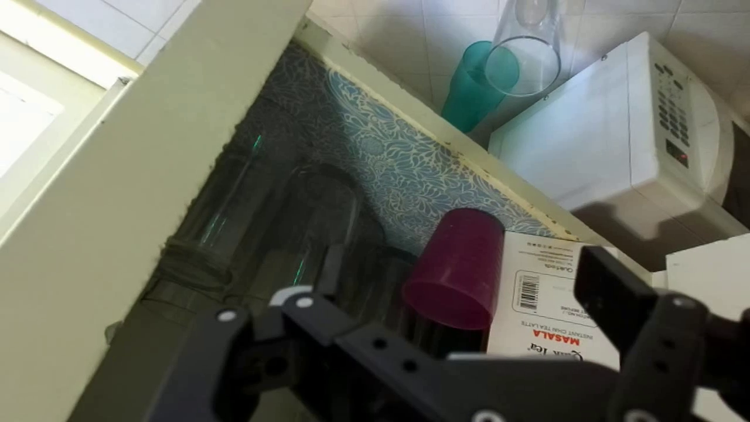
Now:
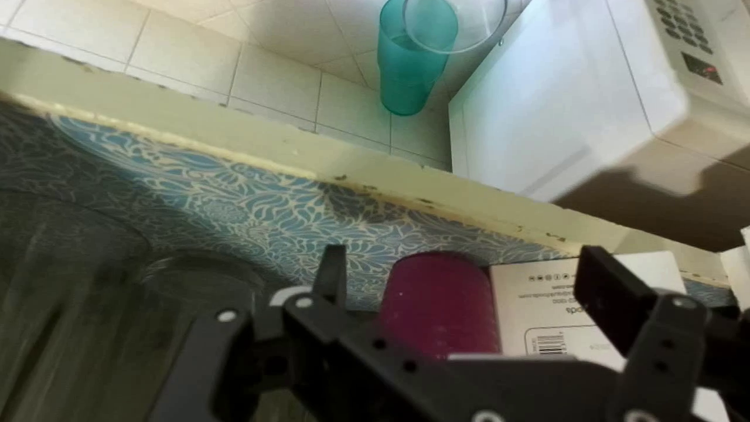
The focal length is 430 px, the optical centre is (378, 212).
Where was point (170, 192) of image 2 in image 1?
[352, 125]
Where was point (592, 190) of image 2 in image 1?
[586, 214]
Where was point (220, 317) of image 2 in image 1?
on the gripper
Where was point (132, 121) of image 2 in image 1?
[365, 83]
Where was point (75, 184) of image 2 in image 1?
[305, 106]
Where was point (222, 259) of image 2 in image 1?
[347, 178]
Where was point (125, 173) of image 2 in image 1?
[338, 108]
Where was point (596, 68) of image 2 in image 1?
[608, 134]
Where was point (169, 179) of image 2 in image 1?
[358, 117]
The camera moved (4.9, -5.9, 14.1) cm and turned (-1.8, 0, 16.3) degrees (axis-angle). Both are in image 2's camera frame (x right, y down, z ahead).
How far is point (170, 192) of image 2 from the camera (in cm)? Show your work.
In image 1: (352, 125)
Lens distortion: small
Corrected for the turn = (352, 125) rotated by (1.8, 0, -16.3) degrees = (326, 122)
Disparity in x = 326 − 170 = 156 px
Pixels from centre = 326 − 378 = -52 px
Depth = (focal length × move right − pixels from centre × move ahead) ÷ disparity = (430 × 4.9 − (-52) × 14.1) ÷ 156 = (2107 − (-733.2)) ÷ 156 = 2840.2 ÷ 156 = 18.2 cm
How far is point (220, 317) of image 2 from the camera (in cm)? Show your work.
In image 1: it moves with the camera, so can't triangulate
Depth ≈ 10.5 cm
